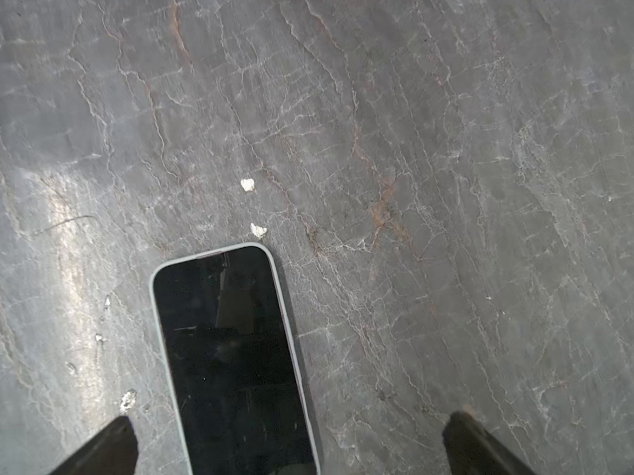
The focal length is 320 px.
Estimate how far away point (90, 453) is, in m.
0.08
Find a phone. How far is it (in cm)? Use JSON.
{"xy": [245, 430], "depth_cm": 18.8}
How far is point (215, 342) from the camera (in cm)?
18.8
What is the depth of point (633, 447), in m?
0.25
